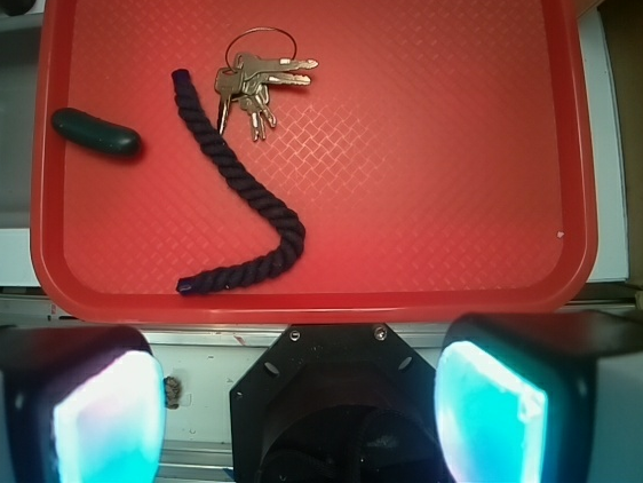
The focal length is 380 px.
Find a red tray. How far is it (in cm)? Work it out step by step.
Location: (431, 163)
Endpoints: (36, 128), (588, 128)
Size in the image = 588 − 36 = 552 px
True size ≈ 42.3 cm
Depth = focal length × true size ÷ size in the image = 380 × 42.3 ÷ 552 = 29.1 cm
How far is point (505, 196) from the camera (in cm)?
28.1
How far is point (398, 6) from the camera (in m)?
0.291
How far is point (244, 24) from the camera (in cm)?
29.2
